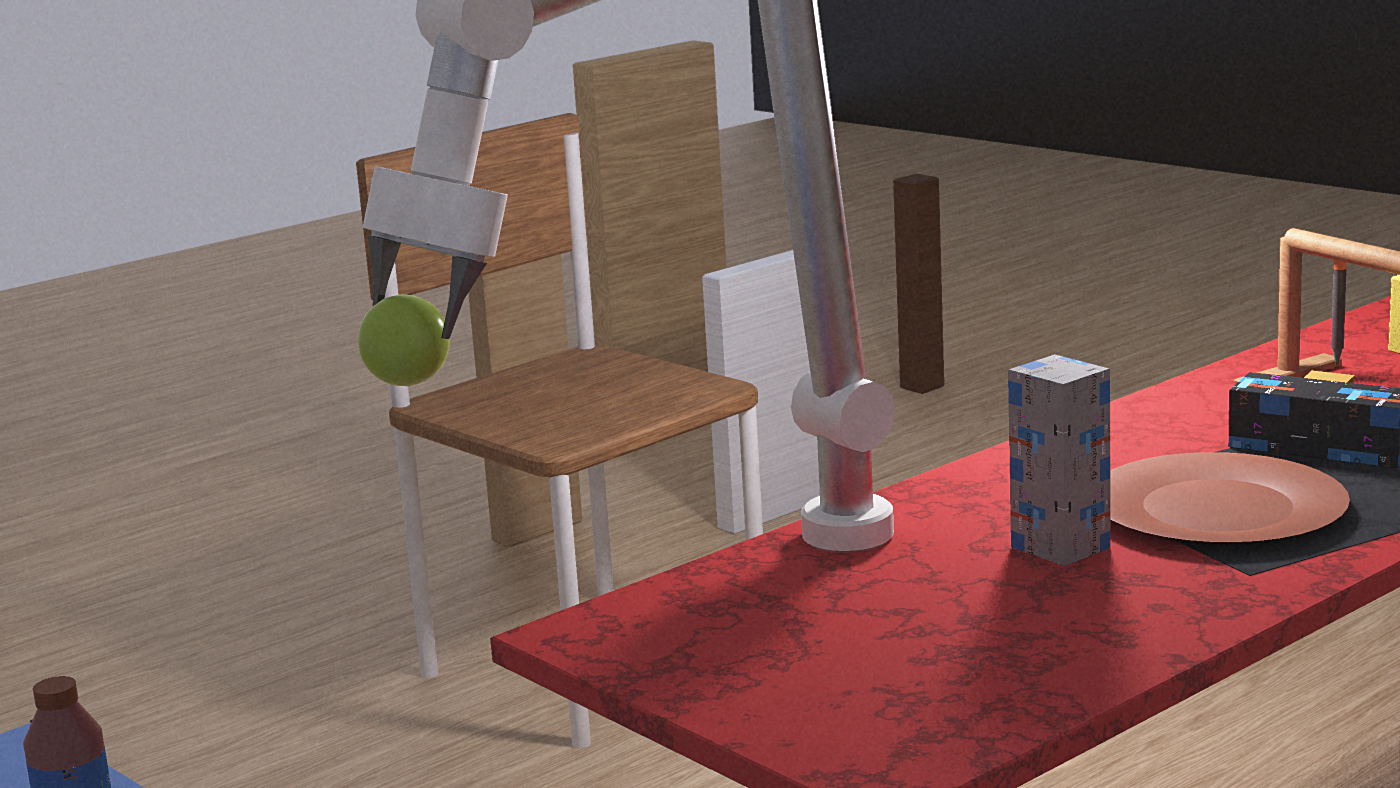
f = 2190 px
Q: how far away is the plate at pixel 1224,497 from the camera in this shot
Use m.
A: 2.35 m
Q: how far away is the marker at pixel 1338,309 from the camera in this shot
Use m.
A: 2.65 m
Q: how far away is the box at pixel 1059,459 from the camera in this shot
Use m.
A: 2.18 m
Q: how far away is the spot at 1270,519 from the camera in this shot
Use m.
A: 2.28 m
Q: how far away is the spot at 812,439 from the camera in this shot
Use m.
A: 4.13 m
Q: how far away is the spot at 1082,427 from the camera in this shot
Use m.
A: 2.18 m
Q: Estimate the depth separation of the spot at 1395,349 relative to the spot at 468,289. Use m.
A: 0.63 m
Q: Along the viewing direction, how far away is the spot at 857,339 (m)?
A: 2.23 m
